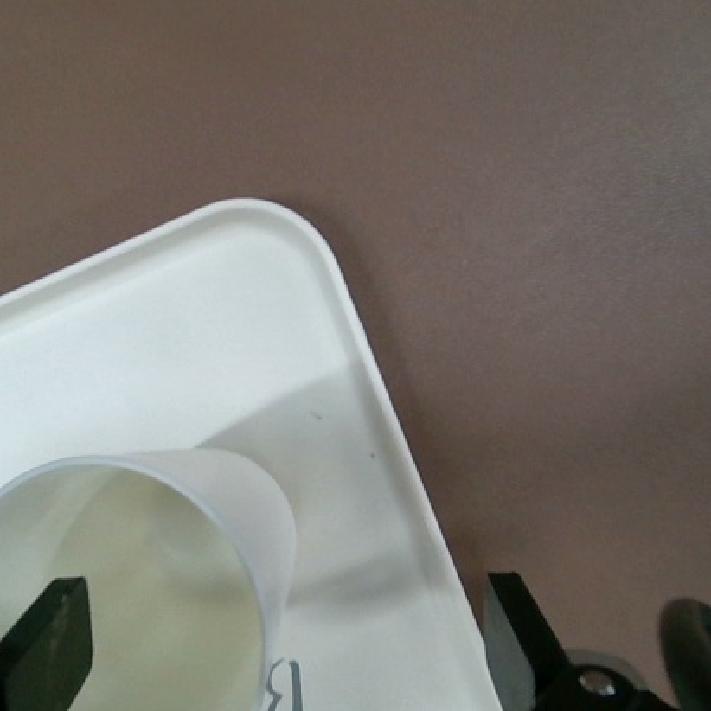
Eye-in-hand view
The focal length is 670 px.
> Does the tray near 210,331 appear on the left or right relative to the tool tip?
For the tray near 210,331, it's left.
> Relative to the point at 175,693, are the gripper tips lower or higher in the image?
In the image, the gripper tips appear higher than the point at 175,693.
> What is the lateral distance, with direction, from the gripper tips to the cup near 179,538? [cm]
Probably 4.0 centimeters to the left.
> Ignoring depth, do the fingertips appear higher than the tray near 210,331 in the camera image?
No.
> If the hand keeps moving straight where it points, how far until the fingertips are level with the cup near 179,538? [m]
That'd be 0.060 meters.
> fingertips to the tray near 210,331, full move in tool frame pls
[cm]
It's 2.9 centimeters to the left, 5.6 centimeters up and 6.9 centimeters forward in the gripper's frame.
